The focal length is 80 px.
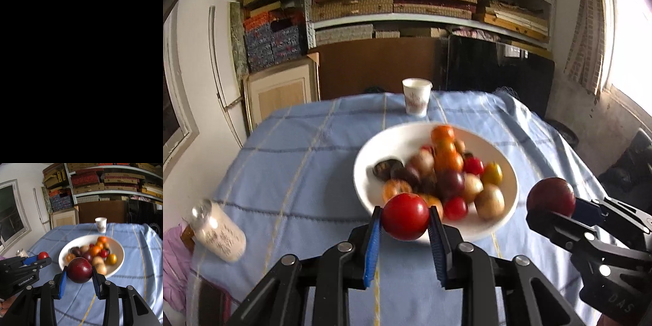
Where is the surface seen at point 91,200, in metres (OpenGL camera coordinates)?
(0.181, 0.765, -1.181)

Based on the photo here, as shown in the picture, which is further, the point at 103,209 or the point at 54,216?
the point at 54,216

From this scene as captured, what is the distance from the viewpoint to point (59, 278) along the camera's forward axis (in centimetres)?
8.6

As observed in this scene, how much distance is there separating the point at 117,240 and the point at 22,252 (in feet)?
1.65

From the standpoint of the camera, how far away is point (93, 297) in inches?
7.04

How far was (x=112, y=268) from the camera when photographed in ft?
0.75

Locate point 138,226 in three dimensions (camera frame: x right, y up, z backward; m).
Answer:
(0.434, 0.145, -0.459)

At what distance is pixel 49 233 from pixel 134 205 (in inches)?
45.97

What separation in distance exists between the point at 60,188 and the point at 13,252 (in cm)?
154.1

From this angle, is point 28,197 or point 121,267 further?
point 28,197

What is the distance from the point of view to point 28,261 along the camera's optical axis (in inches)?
5.90

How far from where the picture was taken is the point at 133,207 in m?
0.85

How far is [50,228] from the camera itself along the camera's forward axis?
164.9 centimetres

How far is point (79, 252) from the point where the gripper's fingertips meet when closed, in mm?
167

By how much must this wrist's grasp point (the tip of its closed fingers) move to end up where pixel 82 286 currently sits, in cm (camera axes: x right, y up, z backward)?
(0.6, -8.6, -8.9)

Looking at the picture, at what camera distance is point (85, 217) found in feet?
4.36

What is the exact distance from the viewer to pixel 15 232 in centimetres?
100.4

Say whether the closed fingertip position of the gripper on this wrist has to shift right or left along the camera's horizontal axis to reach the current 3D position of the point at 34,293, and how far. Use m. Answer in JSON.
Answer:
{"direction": "left", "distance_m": 0.047}

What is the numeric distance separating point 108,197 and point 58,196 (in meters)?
0.99

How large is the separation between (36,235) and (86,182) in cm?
131.4

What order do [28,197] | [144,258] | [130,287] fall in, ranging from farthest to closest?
[28,197] → [144,258] → [130,287]

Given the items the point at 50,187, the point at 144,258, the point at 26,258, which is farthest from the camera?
the point at 50,187

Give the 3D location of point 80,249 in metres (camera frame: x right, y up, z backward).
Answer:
(-0.004, -0.020, -0.303)

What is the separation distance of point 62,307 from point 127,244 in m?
0.37

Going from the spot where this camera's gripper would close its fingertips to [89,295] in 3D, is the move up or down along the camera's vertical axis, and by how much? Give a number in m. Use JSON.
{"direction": "down", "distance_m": 0.103}

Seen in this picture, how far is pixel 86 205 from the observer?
121.4 cm

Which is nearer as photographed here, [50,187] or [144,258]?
[144,258]
